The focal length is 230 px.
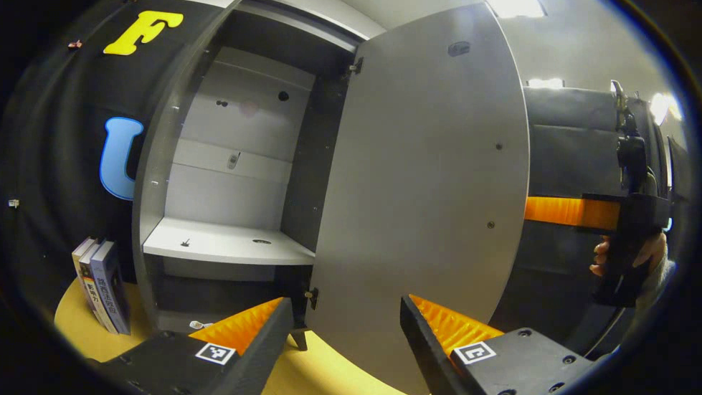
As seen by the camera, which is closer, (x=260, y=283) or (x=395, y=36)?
(x=395, y=36)

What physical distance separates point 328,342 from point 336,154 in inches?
18.31

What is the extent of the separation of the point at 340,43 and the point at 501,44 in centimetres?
41.4

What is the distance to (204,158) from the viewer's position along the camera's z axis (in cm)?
55.3

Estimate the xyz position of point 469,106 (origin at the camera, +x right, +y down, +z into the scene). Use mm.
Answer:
(161, -138, 258)

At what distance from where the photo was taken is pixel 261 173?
66.4 cm

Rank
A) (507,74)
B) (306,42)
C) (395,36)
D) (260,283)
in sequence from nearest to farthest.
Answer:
(507,74), (395,36), (306,42), (260,283)

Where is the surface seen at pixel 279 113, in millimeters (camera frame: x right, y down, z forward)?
(-233, -310, 675)

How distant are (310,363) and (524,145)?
0.686 meters

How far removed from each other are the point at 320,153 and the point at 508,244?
466 mm

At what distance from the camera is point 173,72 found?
241 millimetres

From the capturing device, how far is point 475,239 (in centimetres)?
23.6

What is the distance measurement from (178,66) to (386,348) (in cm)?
63.8

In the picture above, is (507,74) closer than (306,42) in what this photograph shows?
Yes

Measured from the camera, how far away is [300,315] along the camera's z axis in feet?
1.644

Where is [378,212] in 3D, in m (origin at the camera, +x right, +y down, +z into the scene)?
(0.043, 0.027, 0.361)

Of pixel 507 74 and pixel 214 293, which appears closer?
pixel 507 74

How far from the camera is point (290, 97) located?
0.689m

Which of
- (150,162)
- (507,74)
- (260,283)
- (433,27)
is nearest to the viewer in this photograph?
(507,74)

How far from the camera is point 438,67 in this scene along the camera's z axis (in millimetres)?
298

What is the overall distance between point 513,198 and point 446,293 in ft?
0.506

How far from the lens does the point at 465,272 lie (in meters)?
0.237

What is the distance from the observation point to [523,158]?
201mm
